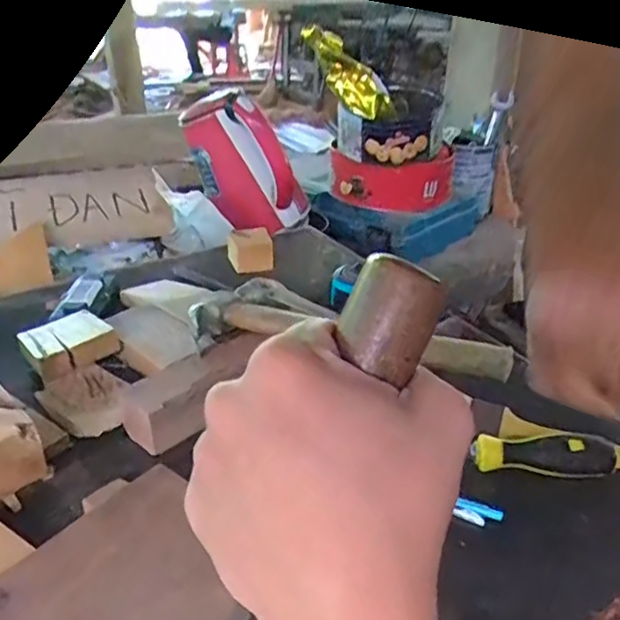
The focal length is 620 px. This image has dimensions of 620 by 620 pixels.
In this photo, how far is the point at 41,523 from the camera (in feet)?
1.381

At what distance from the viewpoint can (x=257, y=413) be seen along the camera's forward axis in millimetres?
191

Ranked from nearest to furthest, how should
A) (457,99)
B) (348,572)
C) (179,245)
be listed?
(348,572) < (179,245) < (457,99)

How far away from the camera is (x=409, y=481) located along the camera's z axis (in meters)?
0.184

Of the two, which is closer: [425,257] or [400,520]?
[400,520]

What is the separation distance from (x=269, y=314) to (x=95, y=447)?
0.578 ft

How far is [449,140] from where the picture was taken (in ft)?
3.323

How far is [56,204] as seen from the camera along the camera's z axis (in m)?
0.849

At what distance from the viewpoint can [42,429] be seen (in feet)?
1.577

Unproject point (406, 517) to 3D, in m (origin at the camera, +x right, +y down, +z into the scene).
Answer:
(0.028, 0.060, 0.177)

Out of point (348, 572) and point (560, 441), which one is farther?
point (560, 441)

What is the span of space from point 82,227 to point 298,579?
0.736 metres

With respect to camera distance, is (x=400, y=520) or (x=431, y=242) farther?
(x=431, y=242)

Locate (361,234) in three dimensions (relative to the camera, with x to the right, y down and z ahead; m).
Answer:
(0.090, -0.133, 1.077)

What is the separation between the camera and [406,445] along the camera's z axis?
0.190 metres

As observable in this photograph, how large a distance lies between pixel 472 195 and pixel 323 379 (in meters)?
0.956

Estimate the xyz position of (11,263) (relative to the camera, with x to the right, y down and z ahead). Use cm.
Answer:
(-36.3, -5.7, 75.0)

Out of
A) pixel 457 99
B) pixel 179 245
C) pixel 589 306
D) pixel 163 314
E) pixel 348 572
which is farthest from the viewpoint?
pixel 457 99

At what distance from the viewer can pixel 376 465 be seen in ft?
0.596

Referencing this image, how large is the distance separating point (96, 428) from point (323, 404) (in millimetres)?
343

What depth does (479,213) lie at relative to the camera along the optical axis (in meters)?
1.101

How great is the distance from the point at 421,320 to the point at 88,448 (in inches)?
14.16

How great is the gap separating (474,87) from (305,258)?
0.408 m
